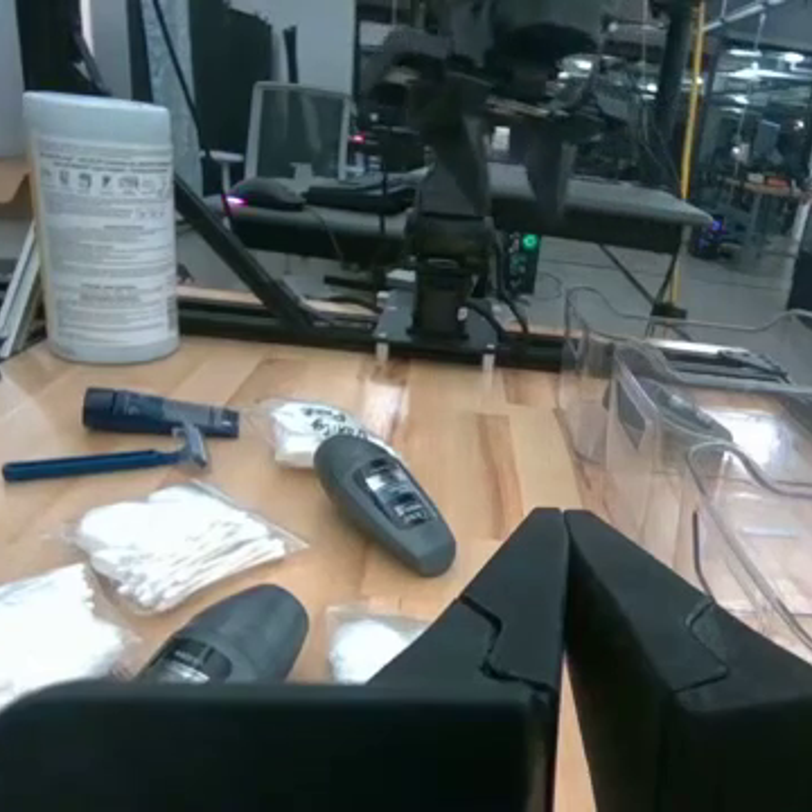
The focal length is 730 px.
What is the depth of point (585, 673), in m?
0.086
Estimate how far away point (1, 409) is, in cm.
52.4
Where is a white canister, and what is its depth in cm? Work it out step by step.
Pixel: (100, 145)
Edge pixels: (98, 98), (105, 362)
Apparent size = √((105 − 98)² + (362 − 98)²) = 264 px
Actual size ≈ 21.0 cm
Distance = focal length × actual size / apparent size = 730 × 21.0 / 264 = 58.1 cm
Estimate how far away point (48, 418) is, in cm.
52.2
